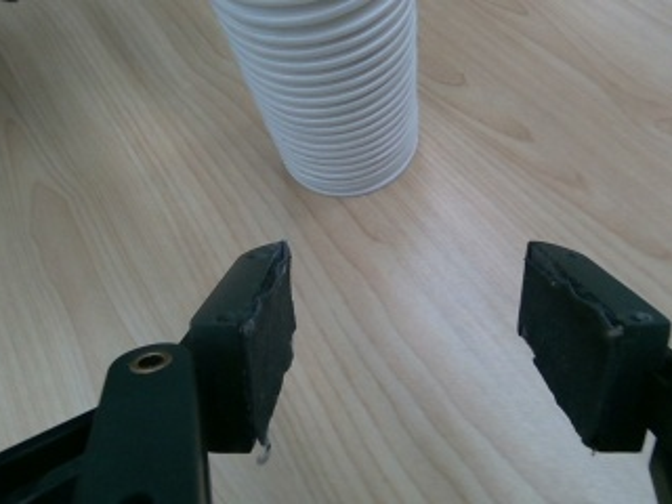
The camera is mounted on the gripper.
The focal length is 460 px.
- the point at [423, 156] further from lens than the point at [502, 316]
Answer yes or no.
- yes
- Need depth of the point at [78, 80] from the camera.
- 11.7 inches
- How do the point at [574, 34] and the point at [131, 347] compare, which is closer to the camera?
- the point at [131, 347]
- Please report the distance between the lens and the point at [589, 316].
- 2.8 inches
